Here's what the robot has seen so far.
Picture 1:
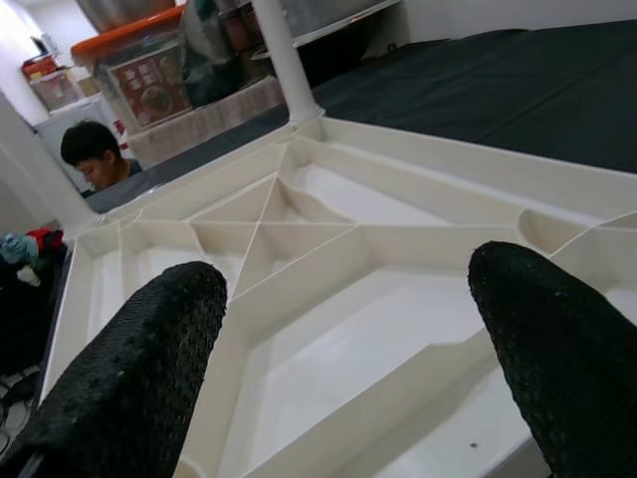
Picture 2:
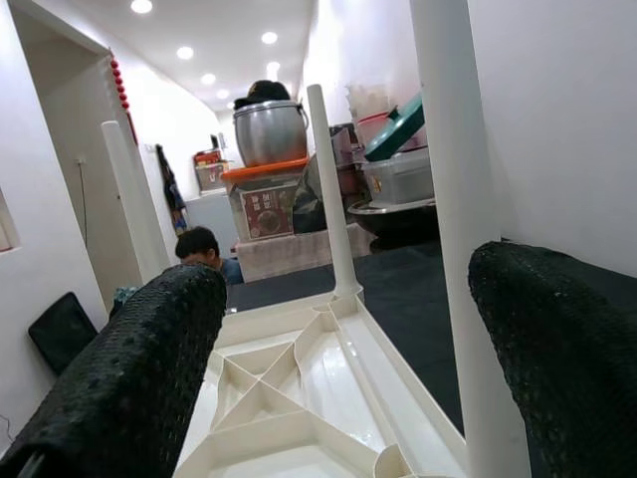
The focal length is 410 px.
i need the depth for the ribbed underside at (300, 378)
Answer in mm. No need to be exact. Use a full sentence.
The photo places the ribbed underside at (300, 378) at a depth of 508 millimeters.

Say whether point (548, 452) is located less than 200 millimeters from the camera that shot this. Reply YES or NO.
YES.

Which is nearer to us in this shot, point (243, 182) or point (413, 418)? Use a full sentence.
Comparing point (243, 182) with point (413, 418), the nearer to the camera is point (413, 418).

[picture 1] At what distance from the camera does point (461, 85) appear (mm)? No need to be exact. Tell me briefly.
Along the camera's viewing axis, point (461, 85) is 581 millimeters out.

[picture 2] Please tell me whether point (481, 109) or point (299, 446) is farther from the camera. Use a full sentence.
Of point (481, 109) and point (299, 446), the one sitting further away is point (299, 446).

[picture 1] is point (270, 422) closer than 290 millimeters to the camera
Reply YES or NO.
YES.

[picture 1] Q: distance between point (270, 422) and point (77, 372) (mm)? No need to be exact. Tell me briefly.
Point (270, 422) and point (77, 372) sit about 159 millimeters from each other.

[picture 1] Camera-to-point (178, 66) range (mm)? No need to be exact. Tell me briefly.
The camera is separated from point (178, 66) by 1165 millimeters.

